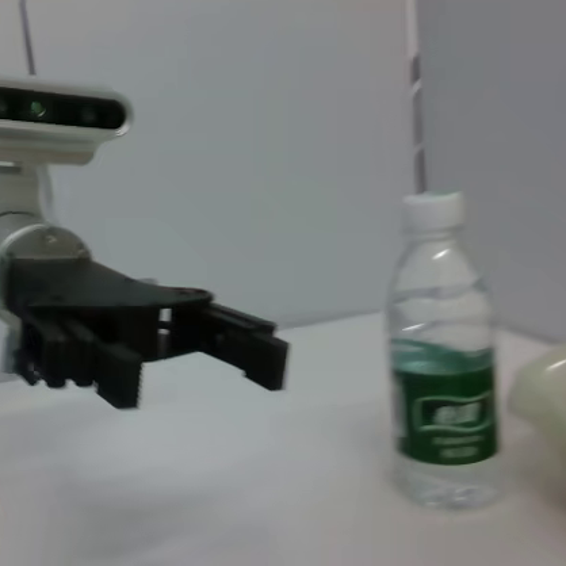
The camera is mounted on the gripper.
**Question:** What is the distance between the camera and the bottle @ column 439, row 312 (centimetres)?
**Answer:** 45.4

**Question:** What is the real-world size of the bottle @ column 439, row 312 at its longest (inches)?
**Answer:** 7.0

